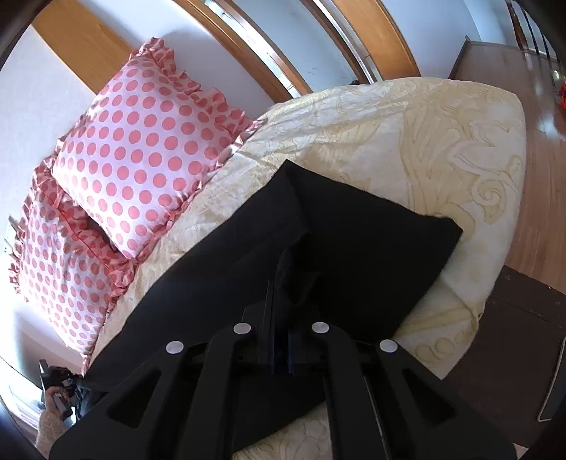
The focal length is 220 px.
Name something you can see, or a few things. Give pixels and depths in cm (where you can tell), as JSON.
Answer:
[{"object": "wooden floor", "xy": [541, 177]}, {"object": "bed", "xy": [406, 142], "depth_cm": 13.7}, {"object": "pants", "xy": [353, 248], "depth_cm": 11.7}]

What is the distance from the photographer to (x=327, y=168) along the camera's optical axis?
0.181 m

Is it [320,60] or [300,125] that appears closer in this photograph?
[300,125]

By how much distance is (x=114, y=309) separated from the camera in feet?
1.278

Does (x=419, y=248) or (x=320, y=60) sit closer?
(x=419, y=248)

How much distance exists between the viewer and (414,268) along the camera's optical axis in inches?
3.46

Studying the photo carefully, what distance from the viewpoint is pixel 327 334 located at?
0.072m

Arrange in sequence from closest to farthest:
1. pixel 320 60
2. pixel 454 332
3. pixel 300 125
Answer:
pixel 454 332 → pixel 300 125 → pixel 320 60

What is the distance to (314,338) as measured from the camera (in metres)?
0.072

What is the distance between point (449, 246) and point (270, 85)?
2.225 feet

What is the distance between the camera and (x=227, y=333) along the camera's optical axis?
73 mm

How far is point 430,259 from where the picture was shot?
8.4cm

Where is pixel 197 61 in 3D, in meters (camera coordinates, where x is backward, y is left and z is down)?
(-0.435, 0.231, -0.465)

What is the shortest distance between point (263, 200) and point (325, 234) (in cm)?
8.3

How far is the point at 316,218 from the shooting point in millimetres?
146

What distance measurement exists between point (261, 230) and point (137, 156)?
344mm

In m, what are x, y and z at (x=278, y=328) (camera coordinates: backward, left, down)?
(-0.082, 0.001, 0.039)

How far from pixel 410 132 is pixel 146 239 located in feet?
1.605
